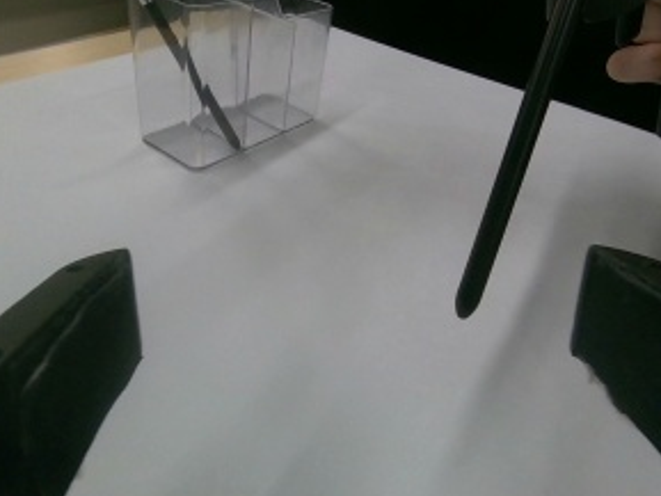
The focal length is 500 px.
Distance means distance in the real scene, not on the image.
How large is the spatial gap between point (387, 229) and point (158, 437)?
0.562 feet

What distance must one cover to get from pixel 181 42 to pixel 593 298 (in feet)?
0.79

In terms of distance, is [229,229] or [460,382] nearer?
[460,382]

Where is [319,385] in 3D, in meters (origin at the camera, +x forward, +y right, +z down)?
(0.204, -0.005, 0.056)

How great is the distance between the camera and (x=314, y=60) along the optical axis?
34.8 cm

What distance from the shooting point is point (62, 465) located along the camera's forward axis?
6.7cm

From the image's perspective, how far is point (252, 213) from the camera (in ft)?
0.94

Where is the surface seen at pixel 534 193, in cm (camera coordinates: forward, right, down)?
(35.5, 14.3, -3.9)

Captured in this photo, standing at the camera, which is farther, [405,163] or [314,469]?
[405,163]

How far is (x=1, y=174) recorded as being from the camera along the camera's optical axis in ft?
0.90

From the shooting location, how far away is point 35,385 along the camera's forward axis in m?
0.06

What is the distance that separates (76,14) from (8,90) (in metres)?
1.33

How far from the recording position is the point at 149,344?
20.6 cm

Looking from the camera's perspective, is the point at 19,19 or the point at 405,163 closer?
the point at 405,163

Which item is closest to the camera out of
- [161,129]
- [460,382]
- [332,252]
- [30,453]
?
[30,453]

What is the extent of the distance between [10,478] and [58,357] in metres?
0.01

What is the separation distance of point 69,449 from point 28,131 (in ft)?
1.02

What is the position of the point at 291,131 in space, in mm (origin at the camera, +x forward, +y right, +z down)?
(370, -30, -88)

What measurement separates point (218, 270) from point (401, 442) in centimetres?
11.7

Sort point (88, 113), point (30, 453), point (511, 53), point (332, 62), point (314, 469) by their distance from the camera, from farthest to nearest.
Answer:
1. point (511, 53)
2. point (332, 62)
3. point (88, 113)
4. point (314, 469)
5. point (30, 453)

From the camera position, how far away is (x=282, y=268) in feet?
0.83

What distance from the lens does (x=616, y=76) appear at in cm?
23.4

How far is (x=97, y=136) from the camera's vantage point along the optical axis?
0.32 meters
